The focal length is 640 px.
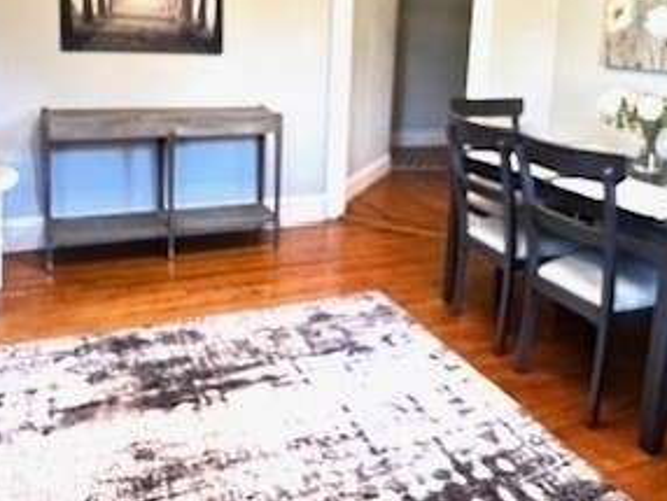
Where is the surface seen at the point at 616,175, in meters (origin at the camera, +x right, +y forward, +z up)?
(0.87, 2.00, 0.24)

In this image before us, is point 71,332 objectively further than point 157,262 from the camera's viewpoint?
No

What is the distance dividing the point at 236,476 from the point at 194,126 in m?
2.06

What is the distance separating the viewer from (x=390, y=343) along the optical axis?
111 inches

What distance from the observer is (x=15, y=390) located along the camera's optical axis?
2376 millimetres

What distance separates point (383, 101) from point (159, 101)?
7.91 ft

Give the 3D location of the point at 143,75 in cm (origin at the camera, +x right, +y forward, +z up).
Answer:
(-112, 362, 103)

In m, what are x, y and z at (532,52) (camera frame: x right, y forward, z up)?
(1.20, 3.77, 1.21)

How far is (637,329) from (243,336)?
1.79m

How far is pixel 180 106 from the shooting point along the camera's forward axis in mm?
3754

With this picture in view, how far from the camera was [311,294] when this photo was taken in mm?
3278

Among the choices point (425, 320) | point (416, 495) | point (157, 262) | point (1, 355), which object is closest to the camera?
point (416, 495)

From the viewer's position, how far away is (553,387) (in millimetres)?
2581

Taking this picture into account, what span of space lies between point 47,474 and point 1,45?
92.2 inches

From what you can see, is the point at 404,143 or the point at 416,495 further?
the point at 404,143

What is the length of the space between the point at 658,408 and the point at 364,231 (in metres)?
2.31

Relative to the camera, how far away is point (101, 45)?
11.4 ft

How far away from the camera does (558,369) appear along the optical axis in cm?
272

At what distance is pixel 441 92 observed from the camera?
6.78 m

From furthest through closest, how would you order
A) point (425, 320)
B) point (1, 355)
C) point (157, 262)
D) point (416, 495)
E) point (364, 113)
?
point (364, 113) → point (157, 262) → point (425, 320) → point (1, 355) → point (416, 495)

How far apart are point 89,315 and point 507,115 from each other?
235 centimetres

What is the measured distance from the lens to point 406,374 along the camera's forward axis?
2.60 metres

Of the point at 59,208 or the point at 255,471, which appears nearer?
the point at 255,471
